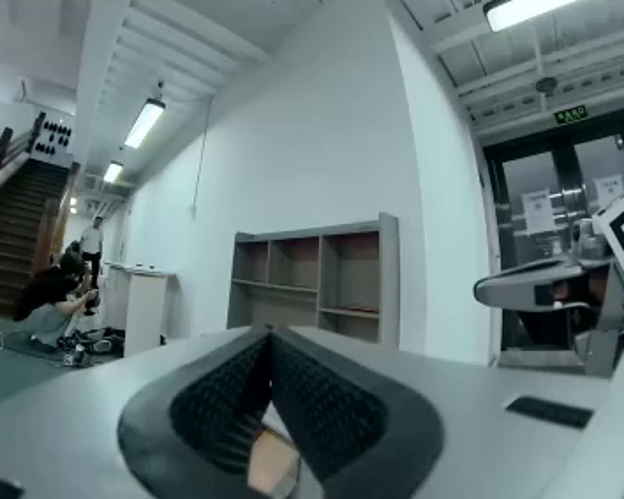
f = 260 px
Verify: the spot at (207,201) has smaller depth from the camera than the spot at (453,291).
No

Depth of the spot at (261,279) from the viewer? Don't use digits.
One hundred forty-eight centimetres

which is nearer, the spot at (300,208) or the spot at (214,328)
The spot at (300,208)

